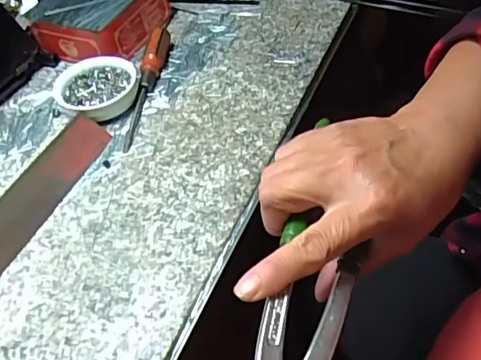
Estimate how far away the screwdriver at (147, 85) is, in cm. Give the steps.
Edge pixels: (164, 25), (122, 152)
Actual size across the view ≈ 12.6 cm
Size in the image = √((164 - 122)² + (152 - 25)²) = 134 px
Focal length ≈ 510 px
Depth = focal length × actual size / size in the image = 510 × 12.6 / 134 = 48.0 cm
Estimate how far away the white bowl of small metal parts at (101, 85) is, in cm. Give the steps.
Edge pixels: (52, 88), (138, 88)
Actual size across the view ≈ 8.0 cm
Size in the image = 138 - 52 = 86 px
Depth = focal length × actual size / size in the image = 510 × 8.0 / 86 = 47.4 cm
